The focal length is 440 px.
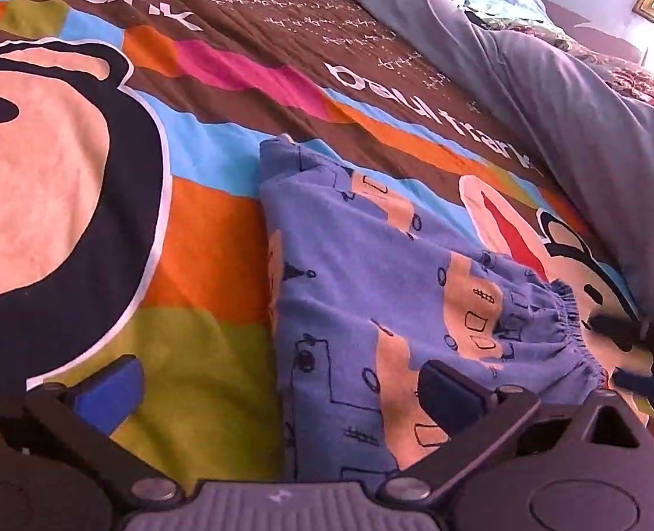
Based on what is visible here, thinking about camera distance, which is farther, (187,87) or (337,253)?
(187,87)

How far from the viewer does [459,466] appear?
6.7 cm

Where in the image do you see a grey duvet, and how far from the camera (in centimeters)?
(626, 145), 51.1 centimeters

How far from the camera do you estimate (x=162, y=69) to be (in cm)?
31.8

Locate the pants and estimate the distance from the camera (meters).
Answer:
(393,285), 0.201 meters

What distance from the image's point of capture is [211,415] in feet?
0.476

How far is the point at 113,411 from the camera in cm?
10.0

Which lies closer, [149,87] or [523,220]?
[149,87]

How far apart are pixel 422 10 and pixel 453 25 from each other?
11.1cm

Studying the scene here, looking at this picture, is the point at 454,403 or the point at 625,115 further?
the point at 625,115

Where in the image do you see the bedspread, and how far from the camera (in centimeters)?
(194, 256), 19.2 centimeters

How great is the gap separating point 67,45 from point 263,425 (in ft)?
1.034

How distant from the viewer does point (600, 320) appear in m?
0.402

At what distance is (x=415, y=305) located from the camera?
20.4cm

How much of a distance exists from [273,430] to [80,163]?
15.7cm

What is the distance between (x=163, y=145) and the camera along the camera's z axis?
23.5 cm

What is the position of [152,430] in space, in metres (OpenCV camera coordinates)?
(-0.058, 0.056, 0.130)

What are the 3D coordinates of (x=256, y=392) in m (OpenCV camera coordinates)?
(-0.027, 0.049, 0.160)

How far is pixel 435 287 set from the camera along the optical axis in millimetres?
218

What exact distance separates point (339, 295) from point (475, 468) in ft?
0.363
